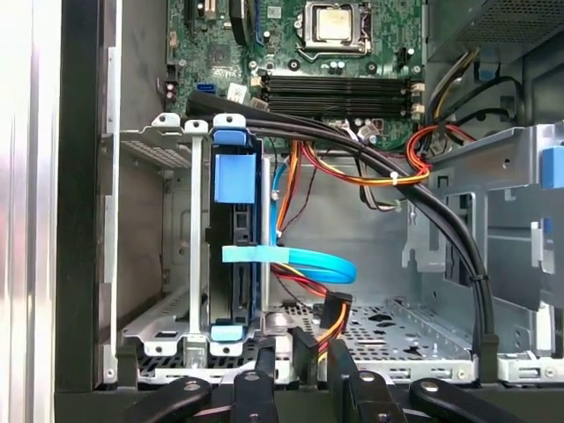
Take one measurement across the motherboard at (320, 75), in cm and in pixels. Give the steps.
Physical size: about 24.3 cm
Endpoints: (167, 75), (422, 75)
Size in the image = 422 - 167 = 255 px
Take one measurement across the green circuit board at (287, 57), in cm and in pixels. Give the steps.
Physical size: about 24.4 cm
Endpoints: (167, 57), (421, 57)
Size in the image = 421 - 167 = 254 px
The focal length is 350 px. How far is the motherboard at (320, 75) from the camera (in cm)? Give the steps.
Distance = focal length * physical size / size in the image = 350 * 24.3 / 255 = 33.4 cm
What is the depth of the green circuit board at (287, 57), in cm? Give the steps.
Distance = focal length * physical size / size in the image = 350 * 24.4 / 254 = 33.6 cm
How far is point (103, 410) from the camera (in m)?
0.169
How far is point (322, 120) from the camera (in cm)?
32.6
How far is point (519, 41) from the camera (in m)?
0.307
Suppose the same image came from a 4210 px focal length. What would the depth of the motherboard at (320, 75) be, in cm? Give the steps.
Distance = focal length * physical size / size in the image = 4210 * 24.3 / 255 = 401.2 cm
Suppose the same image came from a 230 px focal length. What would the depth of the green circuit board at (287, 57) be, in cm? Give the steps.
Distance = focal length * physical size / size in the image = 230 * 24.4 / 254 = 22.1 cm
